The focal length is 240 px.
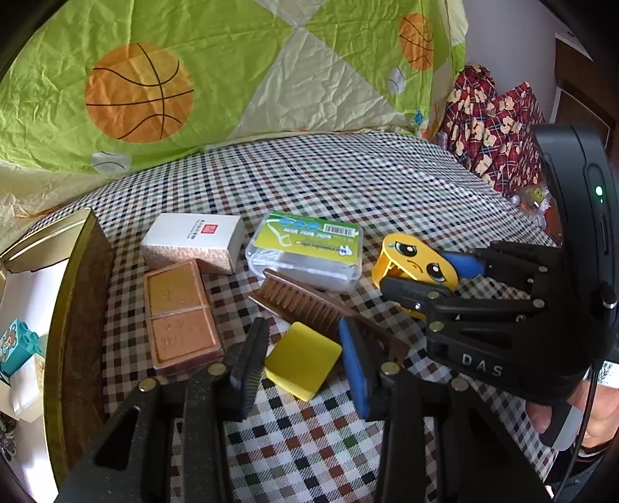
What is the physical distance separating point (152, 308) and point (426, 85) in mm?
649

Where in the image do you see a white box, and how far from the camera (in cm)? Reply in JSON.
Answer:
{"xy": [194, 242], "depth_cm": 15.2}

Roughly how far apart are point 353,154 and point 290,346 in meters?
0.323

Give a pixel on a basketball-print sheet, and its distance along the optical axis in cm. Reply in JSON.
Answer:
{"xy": [194, 77], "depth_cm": 21.6}

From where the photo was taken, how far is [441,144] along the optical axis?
557 millimetres

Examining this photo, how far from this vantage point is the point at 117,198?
0.771 ft

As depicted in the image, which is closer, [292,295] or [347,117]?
[292,295]

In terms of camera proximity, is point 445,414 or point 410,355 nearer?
point 445,414

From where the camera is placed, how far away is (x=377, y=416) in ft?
0.207

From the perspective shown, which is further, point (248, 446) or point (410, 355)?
point (410, 355)

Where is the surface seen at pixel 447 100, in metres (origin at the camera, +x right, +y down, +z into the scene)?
(0.438, -0.499, 0.485)

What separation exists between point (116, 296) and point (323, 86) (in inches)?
16.30

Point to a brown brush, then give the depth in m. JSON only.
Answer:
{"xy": [310, 306], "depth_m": 0.141}

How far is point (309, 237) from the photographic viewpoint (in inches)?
6.37

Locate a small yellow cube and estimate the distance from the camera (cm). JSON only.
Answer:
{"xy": [303, 361], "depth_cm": 10.2}

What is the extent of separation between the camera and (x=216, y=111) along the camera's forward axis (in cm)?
27.0

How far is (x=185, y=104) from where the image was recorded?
9.34 inches

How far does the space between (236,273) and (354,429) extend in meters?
0.130

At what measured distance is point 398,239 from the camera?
16.0 centimetres

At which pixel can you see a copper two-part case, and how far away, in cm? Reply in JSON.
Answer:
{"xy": [180, 315], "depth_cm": 12.2}

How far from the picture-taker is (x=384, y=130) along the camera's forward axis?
44.2cm

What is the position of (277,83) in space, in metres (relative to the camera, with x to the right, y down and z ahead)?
(-0.037, -0.276, 0.282)

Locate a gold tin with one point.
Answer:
[74, 310]
